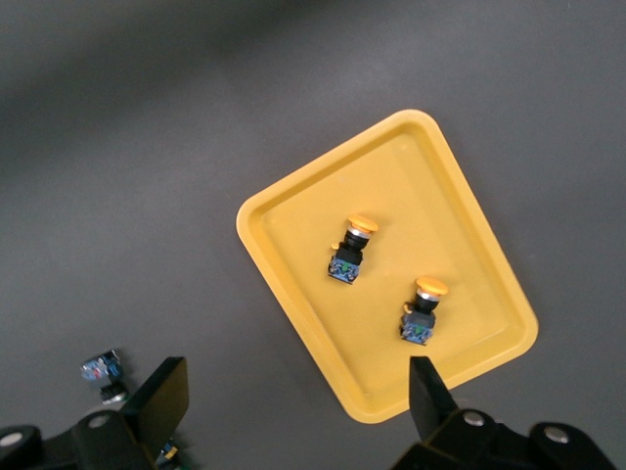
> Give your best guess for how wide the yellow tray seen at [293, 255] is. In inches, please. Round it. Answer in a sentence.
The real width of the yellow tray seen at [293, 255] is roughly 11 inches.
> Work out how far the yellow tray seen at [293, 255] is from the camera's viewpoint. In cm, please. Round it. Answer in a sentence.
The range from the camera to the yellow tray seen at [293, 255] is 49 centimeters.
